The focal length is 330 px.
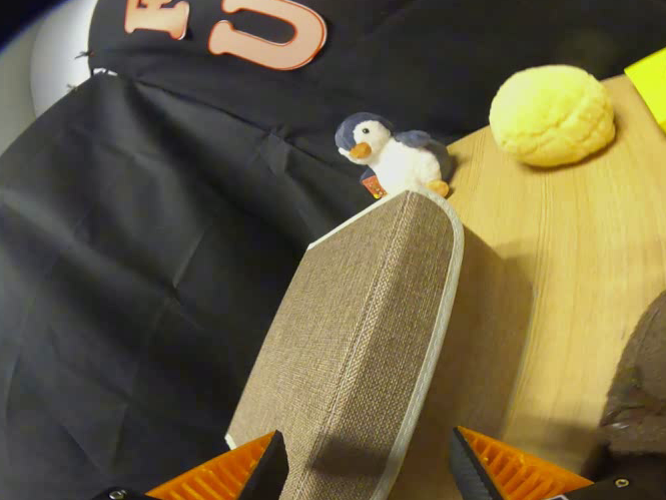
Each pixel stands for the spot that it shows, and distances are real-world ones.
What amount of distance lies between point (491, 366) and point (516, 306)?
0.07 m

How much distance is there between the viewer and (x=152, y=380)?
2.227ft

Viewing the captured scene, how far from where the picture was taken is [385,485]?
5.32 inches

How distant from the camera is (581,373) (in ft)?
0.62

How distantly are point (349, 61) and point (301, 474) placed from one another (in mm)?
811

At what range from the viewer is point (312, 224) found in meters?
1.00

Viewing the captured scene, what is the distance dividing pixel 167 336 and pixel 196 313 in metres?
0.10

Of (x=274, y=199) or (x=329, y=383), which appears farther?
(x=274, y=199)

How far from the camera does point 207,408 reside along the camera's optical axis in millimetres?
709

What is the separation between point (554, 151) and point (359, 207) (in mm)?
750

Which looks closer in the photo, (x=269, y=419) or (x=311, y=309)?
(x=269, y=419)

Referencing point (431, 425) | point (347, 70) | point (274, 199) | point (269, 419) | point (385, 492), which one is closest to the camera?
point (385, 492)

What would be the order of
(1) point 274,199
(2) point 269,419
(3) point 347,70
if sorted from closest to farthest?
1. (2) point 269,419
2. (3) point 347,70
3. (1) point 274,199

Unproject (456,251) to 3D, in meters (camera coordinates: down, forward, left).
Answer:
(-0.001, 0.213, -0.083)

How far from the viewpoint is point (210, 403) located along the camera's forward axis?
2.350ft

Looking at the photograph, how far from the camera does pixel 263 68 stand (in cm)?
74.1

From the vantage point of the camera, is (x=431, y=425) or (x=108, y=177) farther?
(x=108, y=177)

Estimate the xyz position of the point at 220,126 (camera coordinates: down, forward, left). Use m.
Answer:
(-0.452, 0.927, 0.353)

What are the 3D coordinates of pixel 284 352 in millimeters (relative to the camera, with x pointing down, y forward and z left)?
(94, 256, 41)

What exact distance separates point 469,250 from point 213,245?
2.518ft

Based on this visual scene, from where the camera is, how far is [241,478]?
0.09m

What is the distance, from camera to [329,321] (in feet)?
0.69

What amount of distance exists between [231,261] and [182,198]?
0.25 meters
